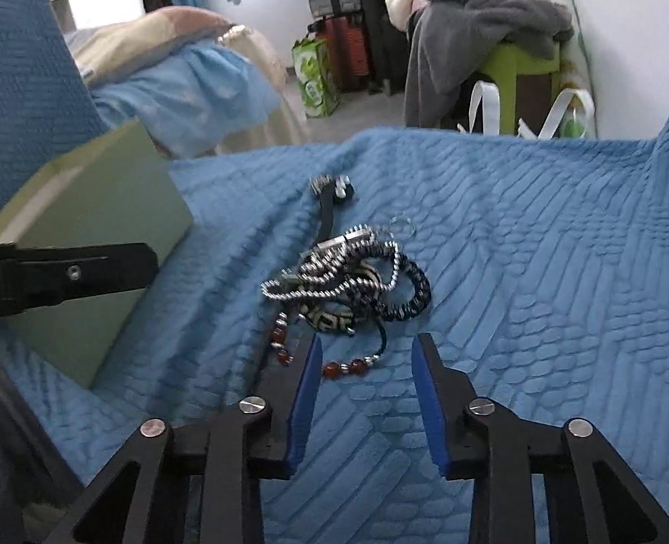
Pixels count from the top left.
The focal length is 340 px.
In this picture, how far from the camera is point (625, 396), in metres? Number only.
0.115
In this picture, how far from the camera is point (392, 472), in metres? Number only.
0.126
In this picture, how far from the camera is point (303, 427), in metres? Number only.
0.084
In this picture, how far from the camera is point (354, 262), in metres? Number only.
0.188
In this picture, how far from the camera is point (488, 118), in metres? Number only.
0.378
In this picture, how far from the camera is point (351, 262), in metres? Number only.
0.187
